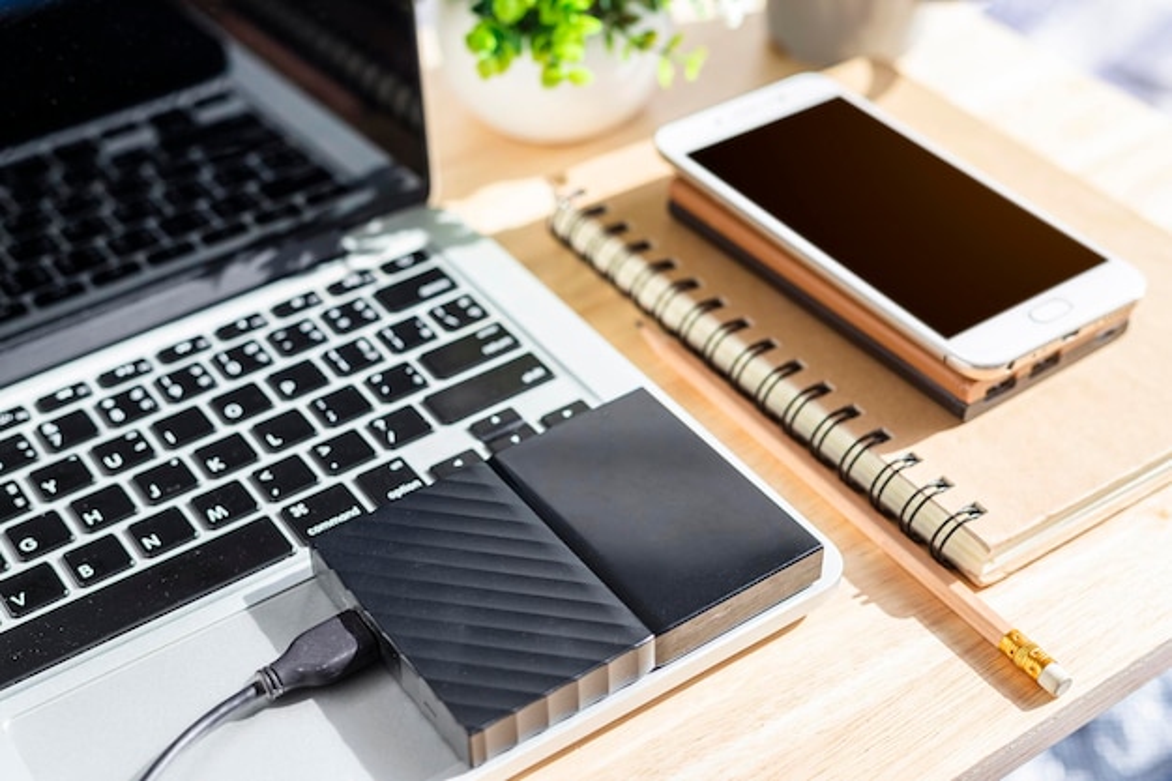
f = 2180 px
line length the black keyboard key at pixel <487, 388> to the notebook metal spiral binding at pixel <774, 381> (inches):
3.4
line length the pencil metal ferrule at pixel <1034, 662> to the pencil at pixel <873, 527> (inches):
2.6
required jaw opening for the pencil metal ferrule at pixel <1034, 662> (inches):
0.3
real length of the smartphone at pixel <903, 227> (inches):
5.8
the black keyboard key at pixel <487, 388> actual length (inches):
1.4
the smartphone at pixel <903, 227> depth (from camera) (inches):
26.8
